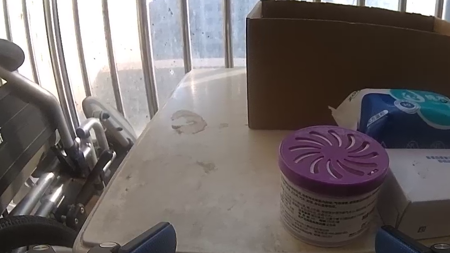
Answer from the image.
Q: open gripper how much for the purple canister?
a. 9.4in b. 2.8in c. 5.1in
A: b. 2.8in
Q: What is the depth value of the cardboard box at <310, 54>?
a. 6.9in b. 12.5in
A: b. 12.5in
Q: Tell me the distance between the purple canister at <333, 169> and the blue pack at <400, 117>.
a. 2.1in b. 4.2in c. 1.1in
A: b. 4.2in
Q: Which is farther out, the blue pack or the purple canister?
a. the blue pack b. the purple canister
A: a. the blue pack
